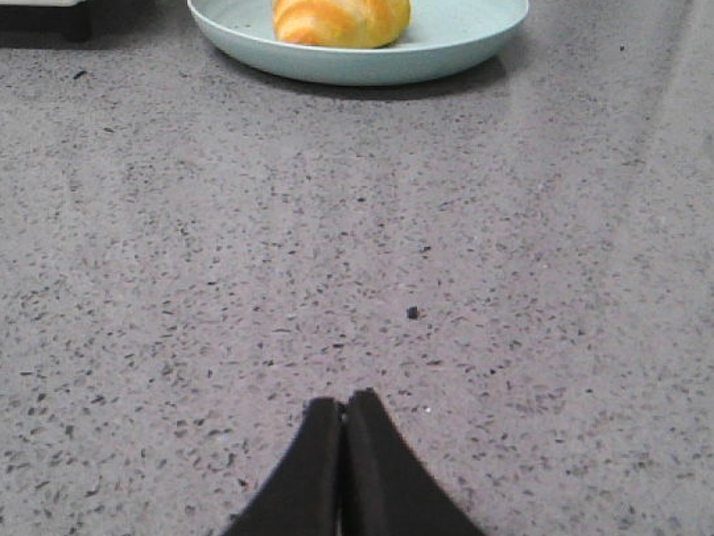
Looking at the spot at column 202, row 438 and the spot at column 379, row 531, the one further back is the spot at column 202, row 438.
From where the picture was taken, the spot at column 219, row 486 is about 155 mm away.
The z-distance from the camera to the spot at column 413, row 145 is 297 mm.
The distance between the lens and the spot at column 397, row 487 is 82 mm.
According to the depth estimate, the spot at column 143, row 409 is 172 mm from the camera.
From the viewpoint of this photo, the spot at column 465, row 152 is 294 mm away.
